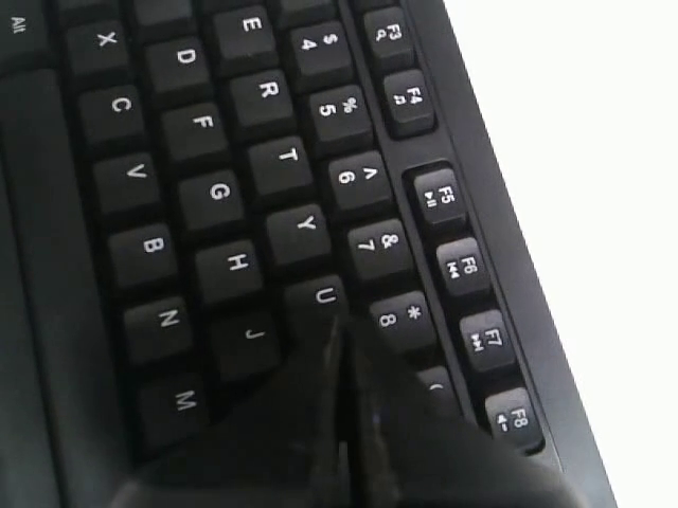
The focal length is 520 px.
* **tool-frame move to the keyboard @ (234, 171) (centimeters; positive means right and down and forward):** -3, -4, +3
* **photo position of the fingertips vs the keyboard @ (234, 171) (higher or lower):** lower
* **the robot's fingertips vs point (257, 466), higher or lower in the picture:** higher
